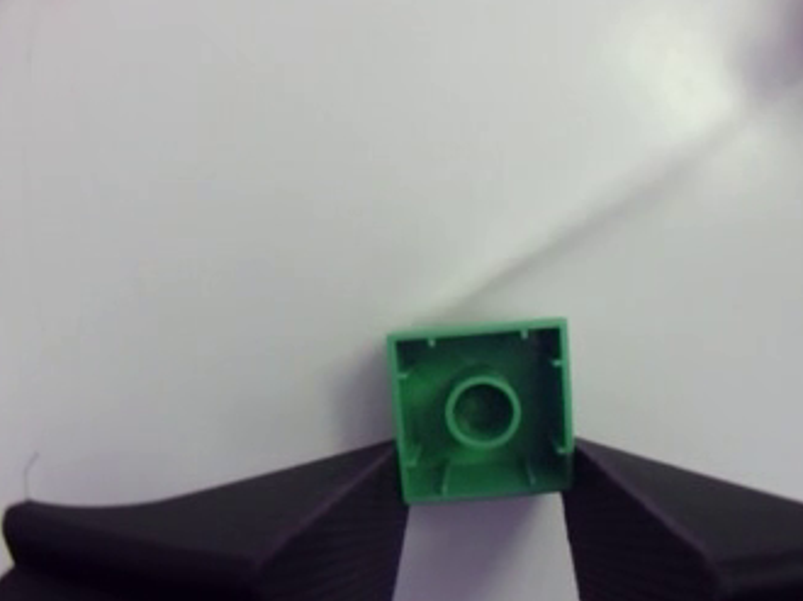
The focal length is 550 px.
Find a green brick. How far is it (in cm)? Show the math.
Location: (478, 378)
Opposite edges: (476, 328), (488, 497)
Apparent size = √((488 − 476)² + (497 − 328)²) = 169 px
Actual size ≈ 3.1 cm
Depth = focal length × actual size / apparent size = 550 × 3.1 / 169 = 10.1 cm
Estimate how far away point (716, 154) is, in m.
0.12
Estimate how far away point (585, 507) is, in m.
0.09
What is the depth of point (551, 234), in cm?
12.0
